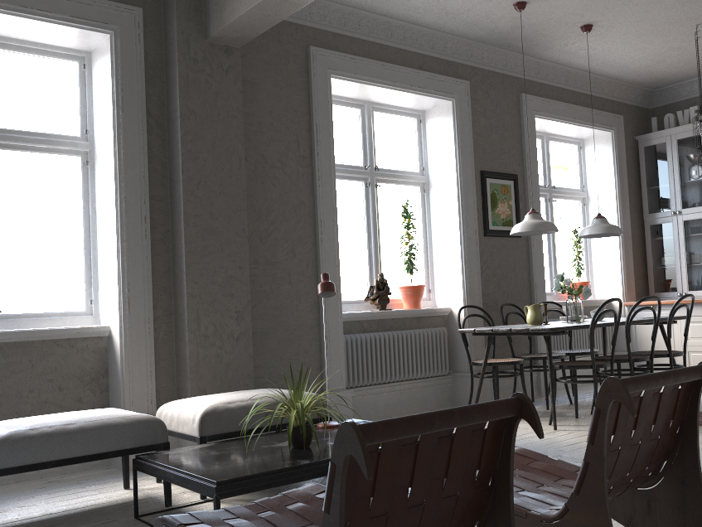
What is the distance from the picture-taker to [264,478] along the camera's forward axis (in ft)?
9.62

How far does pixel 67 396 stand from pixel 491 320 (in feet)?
11.4

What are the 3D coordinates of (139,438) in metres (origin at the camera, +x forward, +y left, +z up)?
(3.56, 1.02, -0.84)

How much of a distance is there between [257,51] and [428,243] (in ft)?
7.92

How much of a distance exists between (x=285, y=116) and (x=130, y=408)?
7.82 feet

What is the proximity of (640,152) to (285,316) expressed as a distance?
509 centimetres

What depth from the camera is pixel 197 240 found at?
4810mm

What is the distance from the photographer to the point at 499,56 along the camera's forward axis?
23.0ft

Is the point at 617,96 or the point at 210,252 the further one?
the point at 617,96

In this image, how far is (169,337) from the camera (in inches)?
191

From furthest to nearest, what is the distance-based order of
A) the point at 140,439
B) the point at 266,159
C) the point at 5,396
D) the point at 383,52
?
the point at 383,52 → the point at 266,159 → the point at 5,396 → the point at 140,439

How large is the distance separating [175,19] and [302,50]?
1142mm

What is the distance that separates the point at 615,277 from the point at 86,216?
5.68 metres

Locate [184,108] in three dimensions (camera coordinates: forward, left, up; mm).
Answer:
(4832, 1085, 1013)

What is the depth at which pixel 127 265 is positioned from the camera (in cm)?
469

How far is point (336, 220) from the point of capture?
5716mm

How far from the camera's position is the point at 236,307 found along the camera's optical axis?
494 centimetres

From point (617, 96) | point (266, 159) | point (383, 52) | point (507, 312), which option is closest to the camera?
point (266, 159)

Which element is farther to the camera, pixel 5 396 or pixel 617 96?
pixel 617 96

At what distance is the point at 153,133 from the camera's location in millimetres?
4903

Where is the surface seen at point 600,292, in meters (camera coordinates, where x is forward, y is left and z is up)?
(8.26, -2.84, -0.33)

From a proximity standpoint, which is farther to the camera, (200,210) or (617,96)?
(617,96)

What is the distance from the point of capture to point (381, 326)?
621 centimetres
